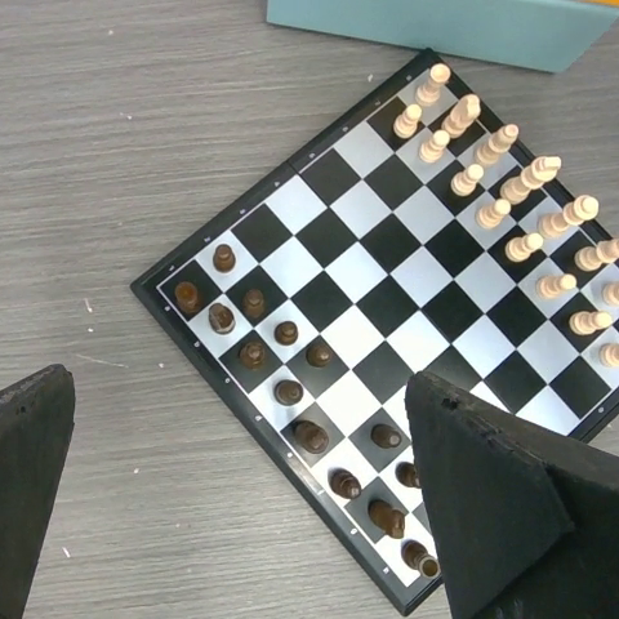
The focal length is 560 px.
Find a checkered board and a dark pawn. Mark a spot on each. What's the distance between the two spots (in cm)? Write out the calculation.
Checkered board: at (374, 265), depth ≈ 38.4 cm
Dark pawn: at (310, 435), depth ≈ 35.1 cm
Difference across the image ≈ 12.0 cm
Depth difference = 38.4 − 35.1 = 3.3 cm
Total distance = √(difference across the image² + depth difference²) = √(12.0² + 3.3²) = 12.4 cm
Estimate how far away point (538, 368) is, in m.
0.376
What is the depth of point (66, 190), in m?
0.405
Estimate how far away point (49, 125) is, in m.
0.413
